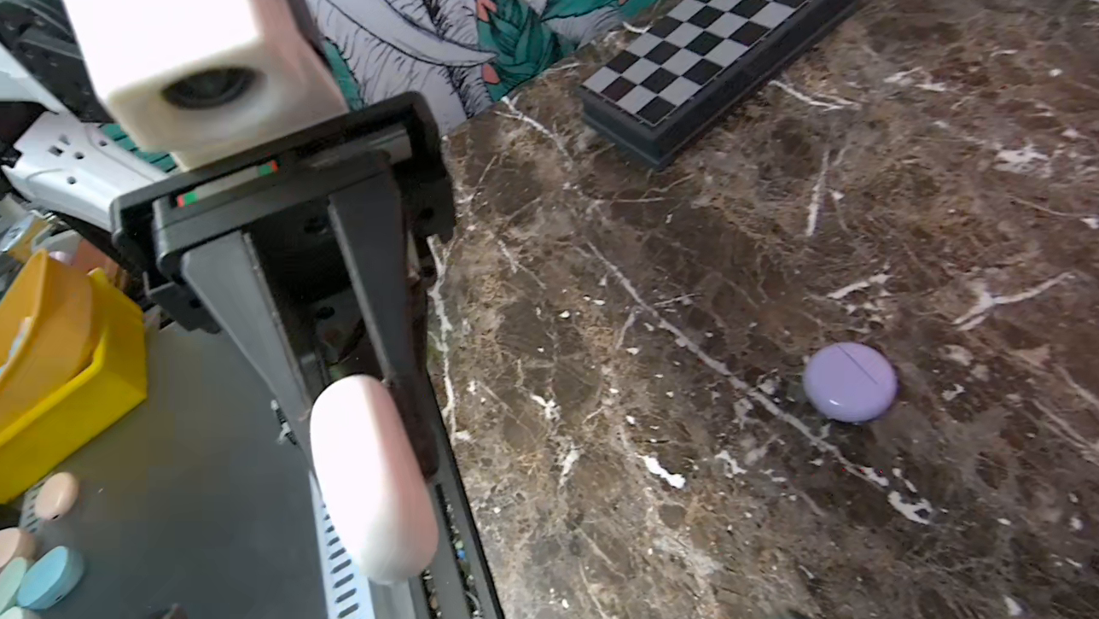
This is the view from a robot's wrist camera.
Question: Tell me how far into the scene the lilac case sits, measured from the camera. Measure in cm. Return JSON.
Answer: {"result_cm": 36.1}

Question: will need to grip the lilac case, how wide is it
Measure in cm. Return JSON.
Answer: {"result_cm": 5.2}

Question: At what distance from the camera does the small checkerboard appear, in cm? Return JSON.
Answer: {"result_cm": 54.3}

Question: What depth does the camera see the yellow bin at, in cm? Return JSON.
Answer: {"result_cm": 58.7}

